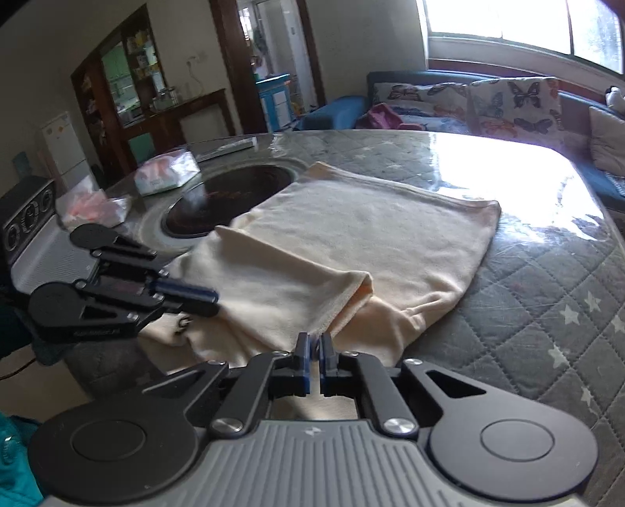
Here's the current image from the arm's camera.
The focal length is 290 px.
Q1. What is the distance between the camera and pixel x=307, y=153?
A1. ~0.552 meters

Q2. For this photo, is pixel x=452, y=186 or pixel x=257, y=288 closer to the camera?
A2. pixel x=257, y=288

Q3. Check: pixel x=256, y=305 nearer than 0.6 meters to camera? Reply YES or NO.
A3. YES

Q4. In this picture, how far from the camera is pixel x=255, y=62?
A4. ~3.007 meters

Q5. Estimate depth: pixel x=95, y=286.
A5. ~0.175 meters

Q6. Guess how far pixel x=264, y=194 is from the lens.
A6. ~0.435 meters

